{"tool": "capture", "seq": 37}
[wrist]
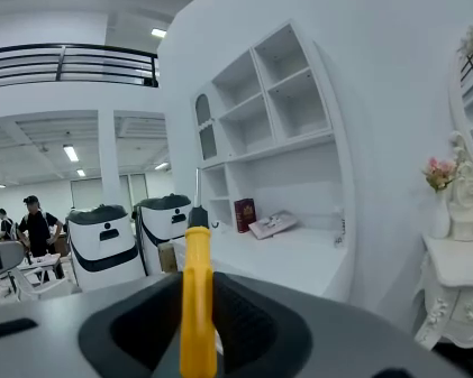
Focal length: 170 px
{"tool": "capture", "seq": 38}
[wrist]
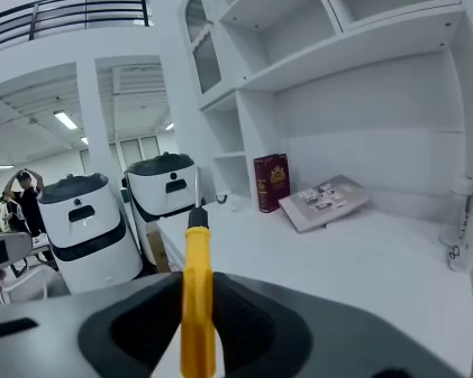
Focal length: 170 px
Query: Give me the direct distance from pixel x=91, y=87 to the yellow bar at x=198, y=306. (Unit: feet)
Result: 7.4
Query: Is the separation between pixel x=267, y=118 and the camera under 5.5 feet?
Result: Yes
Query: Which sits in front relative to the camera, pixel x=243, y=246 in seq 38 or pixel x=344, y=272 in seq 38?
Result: pixel x=344, y=272 in seq 38
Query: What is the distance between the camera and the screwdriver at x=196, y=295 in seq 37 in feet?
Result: 0.3
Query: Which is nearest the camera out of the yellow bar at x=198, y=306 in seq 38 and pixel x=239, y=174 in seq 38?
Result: yellow bar at x=198, y=306 in seq 38
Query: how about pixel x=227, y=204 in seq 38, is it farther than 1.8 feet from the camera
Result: Yes
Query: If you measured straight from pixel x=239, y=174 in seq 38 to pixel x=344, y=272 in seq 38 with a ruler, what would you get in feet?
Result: 2.5
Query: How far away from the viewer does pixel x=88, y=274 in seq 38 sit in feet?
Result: 2.6
